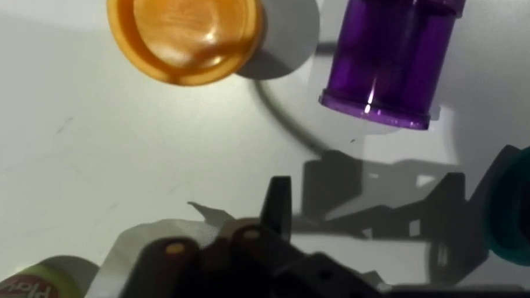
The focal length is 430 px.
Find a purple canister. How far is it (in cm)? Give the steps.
Location: (407, 2)
Edge pixels: (342, 27), (445, 54)
Span in the image = √((445 − 342)² + (54 − 27)²) = 106 px
Physical span ≈ 4.0 cm
Distance from the camera = focal length × physical span / span in the image = 430 × 4.0 / 106 = 16.2 cm
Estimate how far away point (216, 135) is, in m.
0.204
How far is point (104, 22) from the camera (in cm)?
19.6
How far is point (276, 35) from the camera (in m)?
0.195
